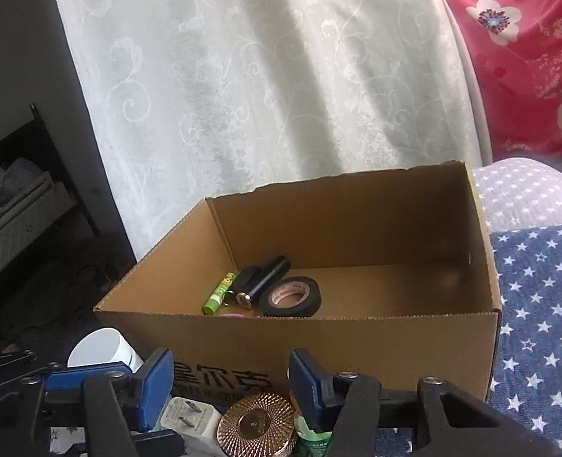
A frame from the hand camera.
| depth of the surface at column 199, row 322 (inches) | 9.9 |
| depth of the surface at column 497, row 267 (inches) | 14.2 |
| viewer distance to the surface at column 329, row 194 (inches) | 16.1 |
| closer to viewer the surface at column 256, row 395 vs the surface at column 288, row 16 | surface at column 256, row 395 |
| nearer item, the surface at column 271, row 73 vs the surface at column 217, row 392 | surface at column 217, row 392 |
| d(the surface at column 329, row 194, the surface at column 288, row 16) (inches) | 27.1 |
